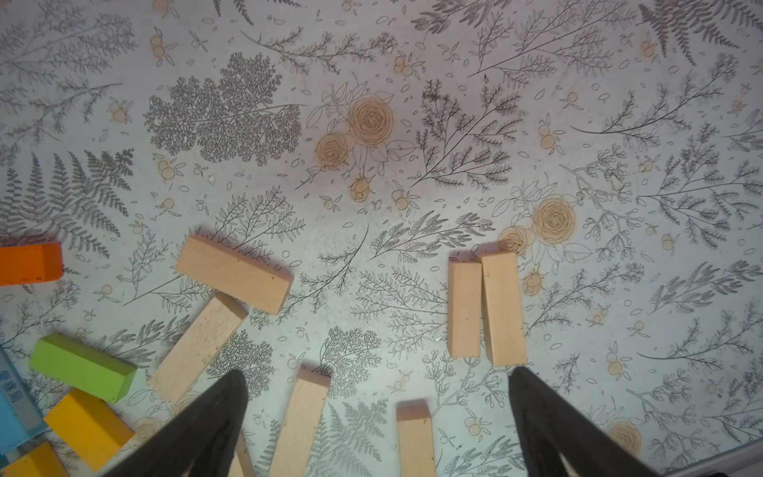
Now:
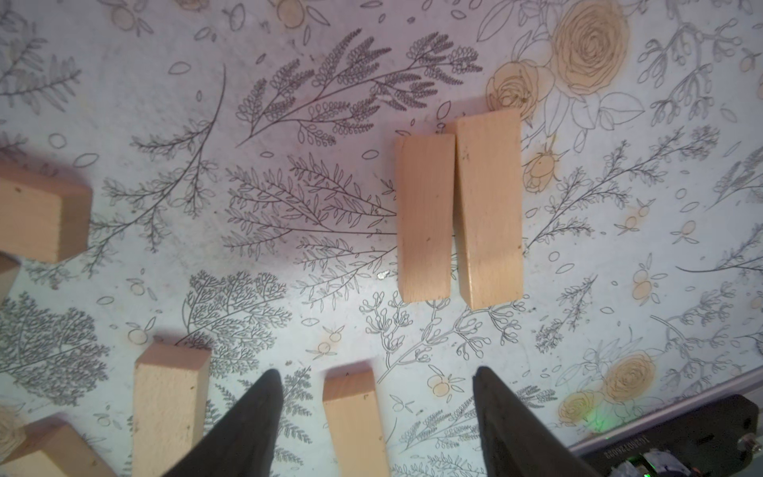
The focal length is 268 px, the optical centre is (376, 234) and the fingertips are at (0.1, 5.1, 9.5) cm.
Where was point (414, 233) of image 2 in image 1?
[458, 314]
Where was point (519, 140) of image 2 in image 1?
[518, 266]
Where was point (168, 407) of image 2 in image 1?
[306, 411]
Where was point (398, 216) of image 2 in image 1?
[449, 303]
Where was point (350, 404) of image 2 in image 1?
[414, 426]
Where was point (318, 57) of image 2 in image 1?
[412, 222]
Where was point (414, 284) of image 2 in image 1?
[458, 345]
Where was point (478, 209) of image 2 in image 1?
[495, 303]
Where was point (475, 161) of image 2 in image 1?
[493, 276]
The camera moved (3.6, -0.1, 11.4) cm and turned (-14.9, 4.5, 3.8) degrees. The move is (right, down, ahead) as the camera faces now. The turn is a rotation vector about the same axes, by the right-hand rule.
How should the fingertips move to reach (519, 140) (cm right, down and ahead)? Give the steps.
In image 1: (518, 266)
Lens distortion: small, but non-square pixels can throw off triangulation
Depth by eye: about 12.2 cm
Right of the camera: about 6.5 cm
Down from the camera: about -4.0 cm
From the fingertips = (right, down, depth) - fingertips = (6.5, -4.0, 12.2) - (0.1, 5.1, 9.5) = (6.4, -9.1, 2.7) cm
Between the fingers? no
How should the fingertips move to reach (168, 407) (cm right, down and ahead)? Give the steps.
In image 1: (306, 411)
Lens distortion: small
Without the rotation = (306, 411) rotated by (14.9, -4.5, -3.8) degrees = (302, 331)
Shift in x = 302 - 168 = 134 px
Pixels from centre = 302 - 376 = -74 px
Depth = (focal length * move right - pixels from centre * move ahead) / shift = (268 * 3.6 - (-74) * 11.4) / 134 = (964.8 - (-843.6)) / 134 = 1808.4 / 134 = 13.5 cm
Right of the camera: about -10.5 cm
Down from the camera: about 8.2 cm
From the fingertips = (right, down, depth) - fingertips = (-10.5, 8.2, 13.5) - (0.1, 5.1, 9.5) = (-10.6, 3.1, 4.0) cm
Between the fingers? no
